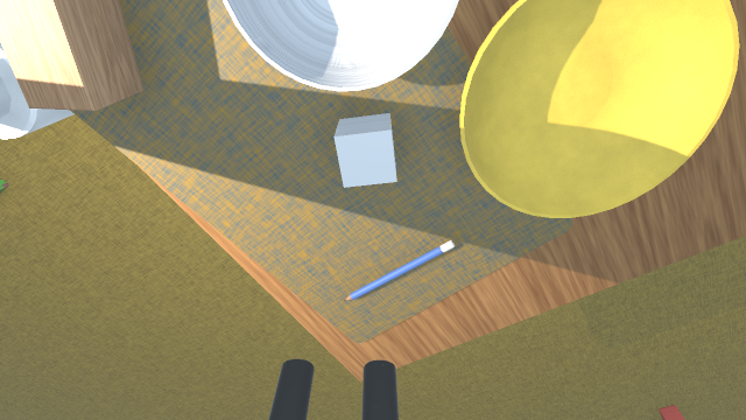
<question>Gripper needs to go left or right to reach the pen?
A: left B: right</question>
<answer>B</answer>
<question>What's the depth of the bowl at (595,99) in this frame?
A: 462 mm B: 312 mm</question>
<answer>B</answer>
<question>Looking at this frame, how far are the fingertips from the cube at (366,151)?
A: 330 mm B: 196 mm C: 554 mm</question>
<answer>B</answer>
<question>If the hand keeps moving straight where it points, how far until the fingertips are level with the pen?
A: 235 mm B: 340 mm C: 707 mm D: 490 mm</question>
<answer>A</answer>
